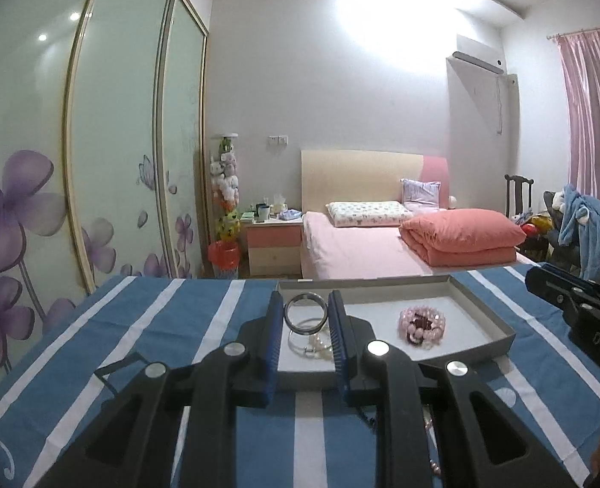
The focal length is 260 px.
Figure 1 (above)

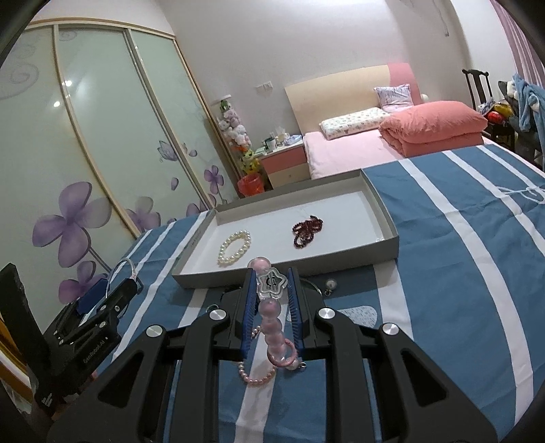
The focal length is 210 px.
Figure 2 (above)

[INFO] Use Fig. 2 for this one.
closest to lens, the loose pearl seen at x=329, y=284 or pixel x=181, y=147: The loose pearl seen at x=329, y=284.
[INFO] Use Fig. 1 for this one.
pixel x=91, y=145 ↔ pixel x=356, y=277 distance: 1314 millimetres.
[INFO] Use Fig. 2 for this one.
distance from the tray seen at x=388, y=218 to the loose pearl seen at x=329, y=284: 111 millimetres.
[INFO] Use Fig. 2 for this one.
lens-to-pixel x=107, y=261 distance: 750 millimetres.
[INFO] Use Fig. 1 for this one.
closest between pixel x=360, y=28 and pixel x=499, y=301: Pixel x=499, y=301.
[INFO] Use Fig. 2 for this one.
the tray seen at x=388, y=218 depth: 236 millimetres.
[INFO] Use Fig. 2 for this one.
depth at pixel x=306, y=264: 235 millimetres.
